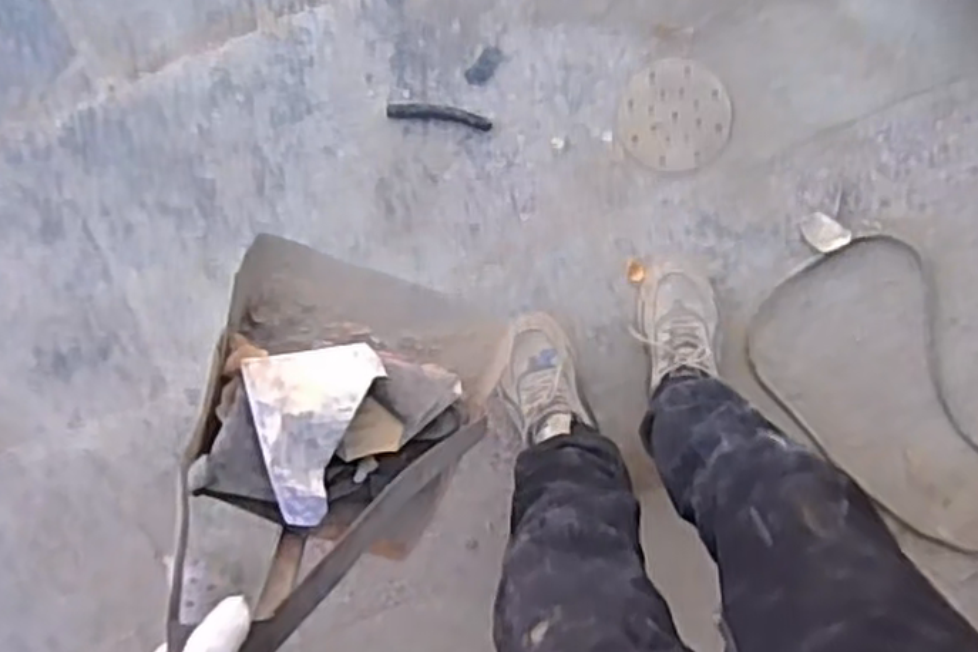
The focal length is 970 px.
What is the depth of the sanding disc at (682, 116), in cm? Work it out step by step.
Opposite edges: (674, 57), (674, 176)
Actual span ≈ 15.2 cm
Span in the image = 176 − 57 = 119 px
Depth = focal length × actual span ÷ span in the image = 970 × 15.2 ÷ 119 = 123.9 cm
